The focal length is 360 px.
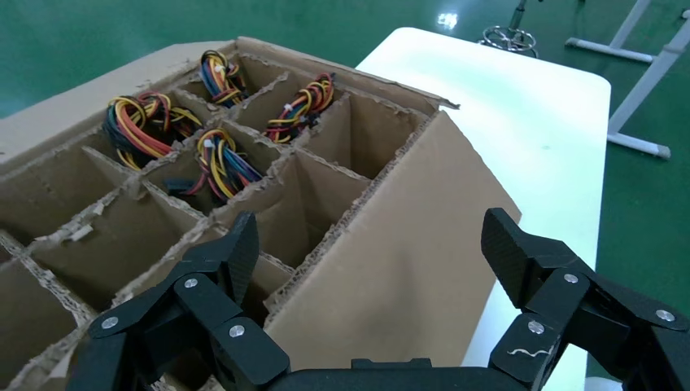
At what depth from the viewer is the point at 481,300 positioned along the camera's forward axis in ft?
0.967

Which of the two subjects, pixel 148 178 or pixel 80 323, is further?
pixel 148 178

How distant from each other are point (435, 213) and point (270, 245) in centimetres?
15.4

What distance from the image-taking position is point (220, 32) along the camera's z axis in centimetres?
247.0

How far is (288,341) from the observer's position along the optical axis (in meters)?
0.190

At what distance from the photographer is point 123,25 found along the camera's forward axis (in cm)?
246.8

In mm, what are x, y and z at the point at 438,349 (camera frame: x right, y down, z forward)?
(68, 110, 258)

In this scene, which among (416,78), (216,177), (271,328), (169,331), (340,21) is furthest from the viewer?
(340,21)

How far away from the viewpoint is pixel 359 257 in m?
0.228

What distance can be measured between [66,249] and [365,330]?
0.215 meters

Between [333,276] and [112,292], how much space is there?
204 millimetres

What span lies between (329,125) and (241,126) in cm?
8.2

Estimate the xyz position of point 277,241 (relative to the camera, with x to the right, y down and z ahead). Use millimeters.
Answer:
(-65, 40, 338)

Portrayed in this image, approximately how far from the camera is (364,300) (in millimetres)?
224

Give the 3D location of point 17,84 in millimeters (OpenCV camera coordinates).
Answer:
(-1862, -651, 1995)

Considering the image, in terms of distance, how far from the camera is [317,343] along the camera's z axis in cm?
20.0

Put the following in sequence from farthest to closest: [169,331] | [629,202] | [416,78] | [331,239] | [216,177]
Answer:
[629,202] → [416,78] → [216,177] → [331,239] → [169,331]

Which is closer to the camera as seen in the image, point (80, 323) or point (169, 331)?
point (169, 331)

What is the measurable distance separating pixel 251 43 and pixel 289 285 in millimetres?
311

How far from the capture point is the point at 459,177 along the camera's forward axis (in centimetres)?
30.1

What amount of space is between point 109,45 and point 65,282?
2.684m

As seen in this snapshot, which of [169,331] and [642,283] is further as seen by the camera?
[642,283]

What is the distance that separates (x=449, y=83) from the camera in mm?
861
